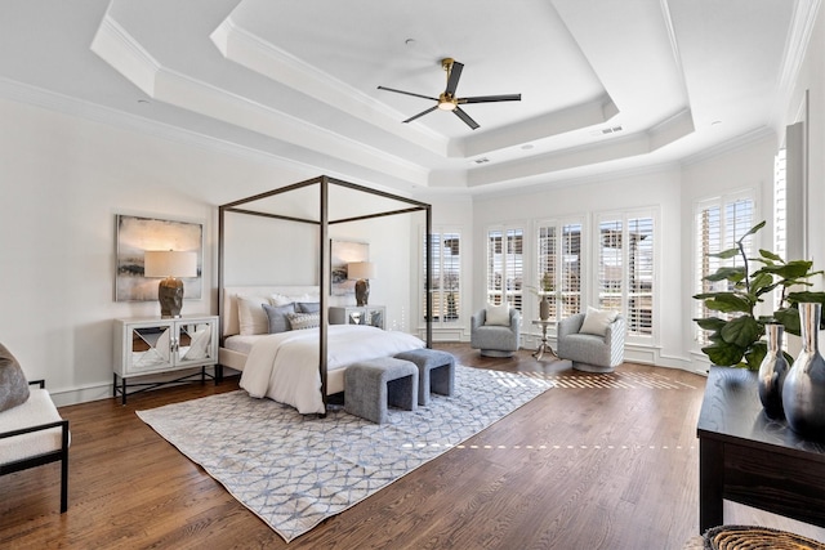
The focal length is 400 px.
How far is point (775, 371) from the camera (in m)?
1.49
